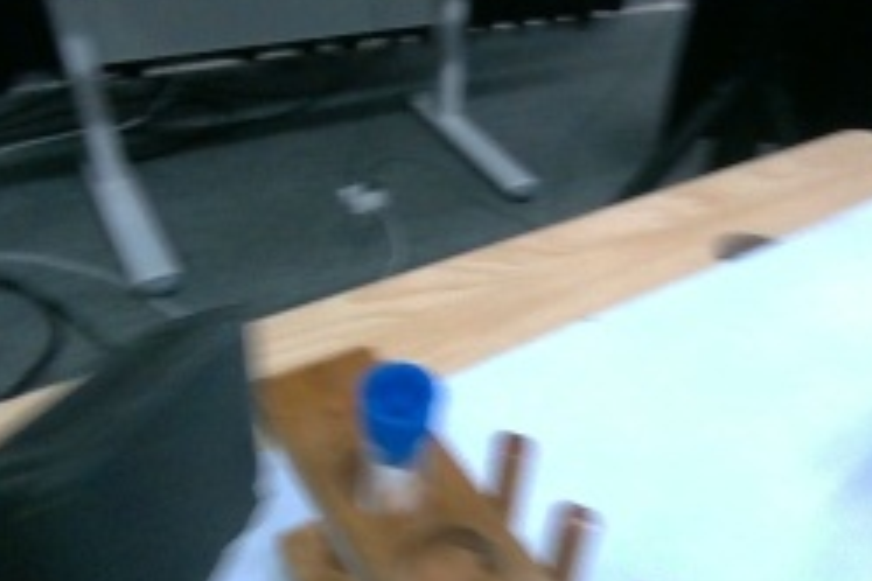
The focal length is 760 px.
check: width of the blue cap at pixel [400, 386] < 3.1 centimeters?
yep
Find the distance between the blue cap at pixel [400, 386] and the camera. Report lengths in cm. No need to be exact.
16 centimeters
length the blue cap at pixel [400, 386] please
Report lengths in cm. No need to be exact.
2 centimeters
